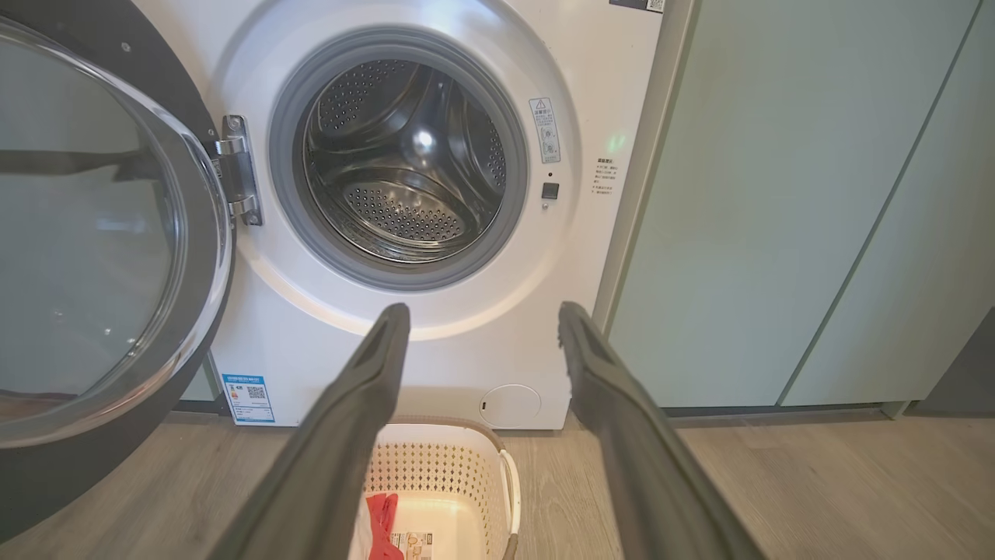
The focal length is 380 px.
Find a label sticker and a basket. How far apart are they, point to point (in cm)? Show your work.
Label sticker: at (540, 103), depth ~ 47.3 cm
Basket: at (440, 460), depth ~ 58.0 cm
Gap across the image ~ 51.5 cm
Depth gap = 58.0 - 47.3 = 10.7 cm
Straight-line distance = sqrt(gap across the image**2 + depth gap**2) = sqrt(51.5**2 + 10.7**2) = 52.6 cm
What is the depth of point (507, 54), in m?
0.446
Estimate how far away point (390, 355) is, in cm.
9.2
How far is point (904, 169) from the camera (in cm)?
55.2
